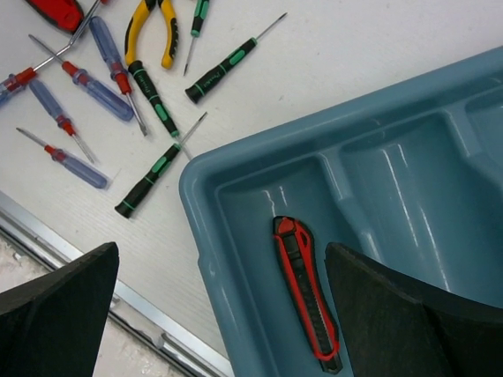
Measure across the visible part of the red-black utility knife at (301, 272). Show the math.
Physical size: about 15.5 cm
Edge pixels: (287, 216), (329, 373)
Apparent size = sqrt((329 - 287)^2 + (373 - 216)^2) = 163 px
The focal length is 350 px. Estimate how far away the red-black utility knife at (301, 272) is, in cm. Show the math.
Depth = focal length * physical size / apparent size = 350 * 15.5 / 163 = 33.3 cm
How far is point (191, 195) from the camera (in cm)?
28.4
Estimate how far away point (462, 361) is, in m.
0.064
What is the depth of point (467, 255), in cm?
32.0
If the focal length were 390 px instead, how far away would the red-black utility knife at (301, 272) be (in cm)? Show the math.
Depth = focal length * physical size / apparent size = 390 * 15.5 / 163 = 37.1 cm
